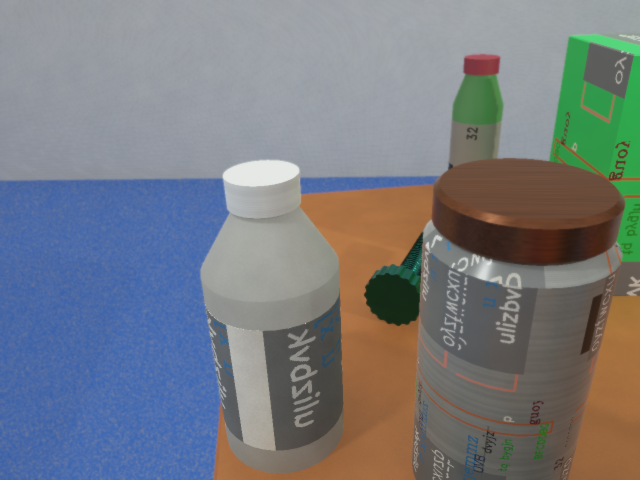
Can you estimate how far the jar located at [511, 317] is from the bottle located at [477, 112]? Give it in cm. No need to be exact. 34 centimetres
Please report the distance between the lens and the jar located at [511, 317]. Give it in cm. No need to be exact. 16 centimetres
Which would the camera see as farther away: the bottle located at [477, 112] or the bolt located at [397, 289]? the bottle
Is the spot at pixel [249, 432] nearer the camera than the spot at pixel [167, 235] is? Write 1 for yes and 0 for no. 1
